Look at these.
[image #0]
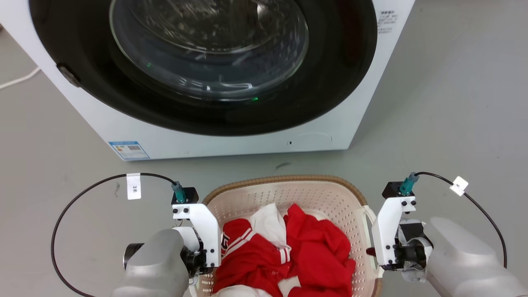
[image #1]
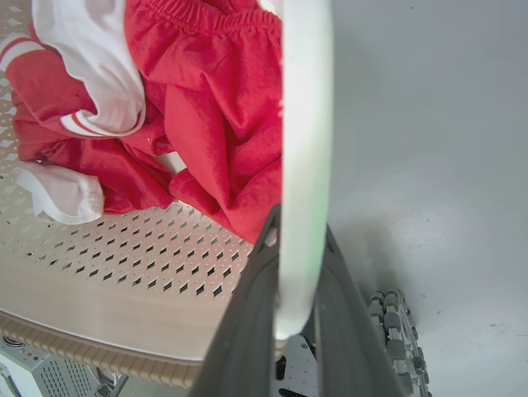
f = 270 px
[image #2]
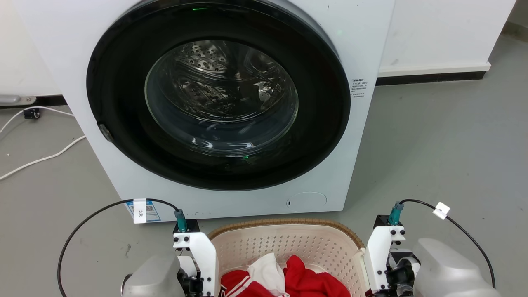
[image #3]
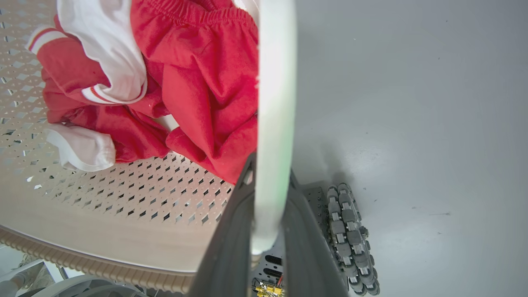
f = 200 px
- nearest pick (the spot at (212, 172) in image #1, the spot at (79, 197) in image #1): the spot at (212, 172) in image #1
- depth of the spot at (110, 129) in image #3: 23.5 cm
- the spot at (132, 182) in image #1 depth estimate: 26.4 cm
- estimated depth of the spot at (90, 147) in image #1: 25.0 cm
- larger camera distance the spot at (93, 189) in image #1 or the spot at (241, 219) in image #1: the spot at (93, 189) in image #1
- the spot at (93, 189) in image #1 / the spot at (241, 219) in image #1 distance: 14.2 cm
